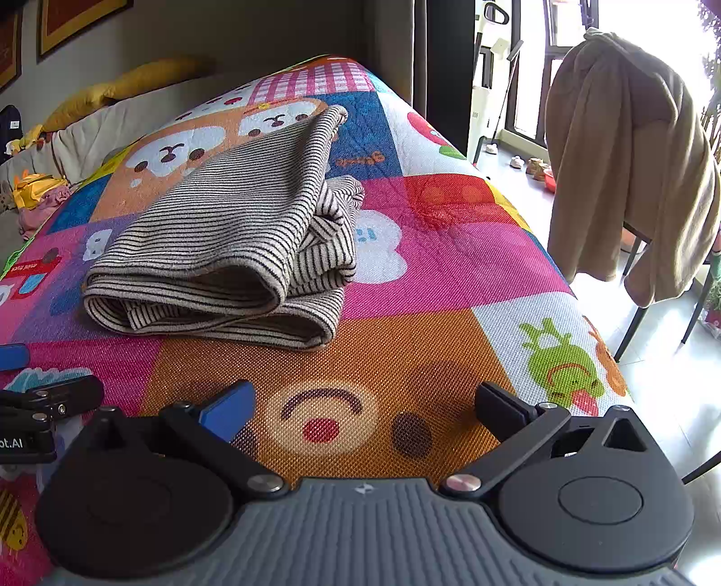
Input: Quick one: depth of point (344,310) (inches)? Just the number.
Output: 8.1
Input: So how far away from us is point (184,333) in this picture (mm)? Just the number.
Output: 177
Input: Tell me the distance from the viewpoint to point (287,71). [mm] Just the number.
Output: 532
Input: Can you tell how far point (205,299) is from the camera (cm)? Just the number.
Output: 15.4
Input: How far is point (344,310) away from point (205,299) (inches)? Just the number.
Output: 3.3
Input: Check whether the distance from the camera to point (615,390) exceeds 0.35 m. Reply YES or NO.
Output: NO
